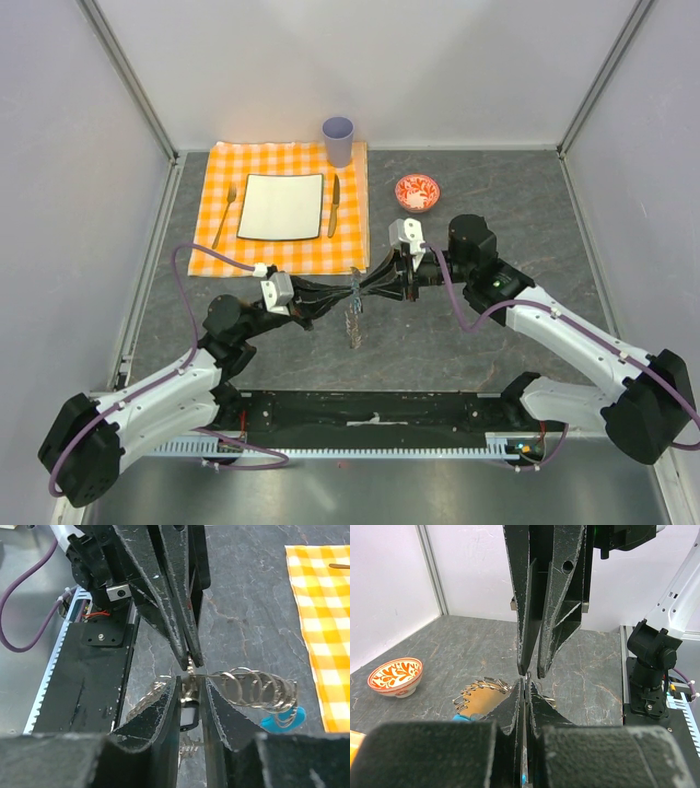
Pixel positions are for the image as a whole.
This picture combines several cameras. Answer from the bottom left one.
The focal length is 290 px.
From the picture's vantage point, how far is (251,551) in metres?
0.58

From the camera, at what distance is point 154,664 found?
45.8 centimetres

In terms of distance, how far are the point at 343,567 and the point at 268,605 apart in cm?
17.9

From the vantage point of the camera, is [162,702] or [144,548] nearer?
[162,702]

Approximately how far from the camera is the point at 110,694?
0.44 m

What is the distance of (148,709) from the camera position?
4.09 inches

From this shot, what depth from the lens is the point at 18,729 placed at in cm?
42.3

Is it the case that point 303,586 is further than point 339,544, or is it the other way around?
point 339,544

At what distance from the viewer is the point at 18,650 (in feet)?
1.43

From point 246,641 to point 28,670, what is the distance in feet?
1.17

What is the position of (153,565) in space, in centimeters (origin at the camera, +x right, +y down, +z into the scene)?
(-1.2, -5.0, 15.7)

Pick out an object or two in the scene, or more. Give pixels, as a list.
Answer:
- keyring (254, 688)
- blue segment (283, 721)
- key (188, 715)

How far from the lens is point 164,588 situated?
157 millimetres

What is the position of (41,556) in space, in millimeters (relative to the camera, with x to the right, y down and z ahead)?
(-290, -217, 630)

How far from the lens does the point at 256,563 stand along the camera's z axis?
555mm

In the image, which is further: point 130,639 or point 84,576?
point 130,639

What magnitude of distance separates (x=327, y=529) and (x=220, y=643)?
1.269ft

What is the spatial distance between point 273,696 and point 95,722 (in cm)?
30.5
